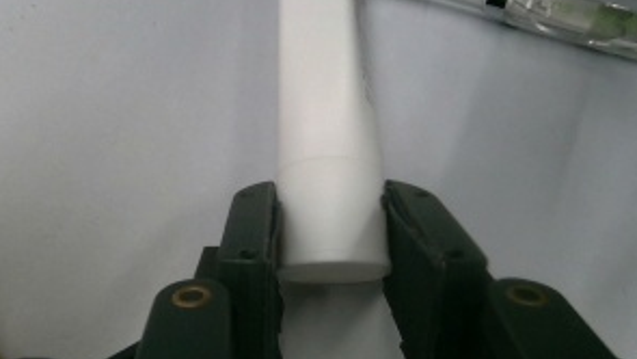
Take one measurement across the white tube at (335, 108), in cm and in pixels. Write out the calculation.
Physical span: about 1.7 cm
Endpoints: (282, 110), (370, 107)
Span in pixels = sqrt((370 - 282)^2 + (110 - 107)^2) = 88 px
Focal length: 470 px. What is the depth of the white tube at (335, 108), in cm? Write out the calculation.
Distance from the camera = focal length * physical span / span in pixels = 470 * 1.7 / 88 = 9.1 cm
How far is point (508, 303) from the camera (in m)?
0.064
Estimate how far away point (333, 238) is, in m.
0.079
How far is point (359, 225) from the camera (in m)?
0.081
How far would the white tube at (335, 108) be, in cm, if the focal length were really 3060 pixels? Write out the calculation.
Distance from the camera = focal length * physical span / span in pixels = 3060 * 1.7 / 88 = 59.1 cm
